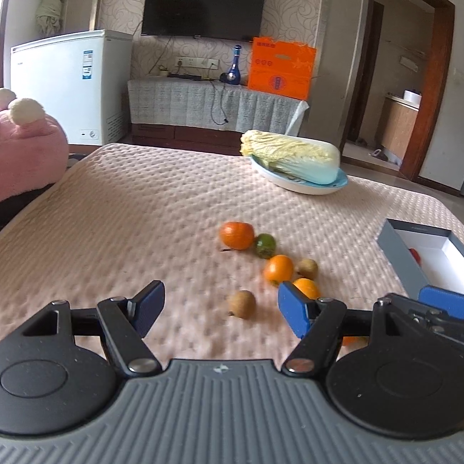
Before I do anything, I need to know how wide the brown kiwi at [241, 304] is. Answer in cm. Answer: Around 2.5 centimetres, I'd say.
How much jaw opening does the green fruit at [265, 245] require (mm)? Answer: Best guess: 26 millimetres.
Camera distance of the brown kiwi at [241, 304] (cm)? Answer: I'd say 22.5 centimetres.
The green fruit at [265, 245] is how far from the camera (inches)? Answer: 11.7 inches.
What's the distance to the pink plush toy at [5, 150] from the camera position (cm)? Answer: About 26.7 centimetres from the camera.
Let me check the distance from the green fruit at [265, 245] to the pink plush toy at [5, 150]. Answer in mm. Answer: I'd say 370 millimetres.
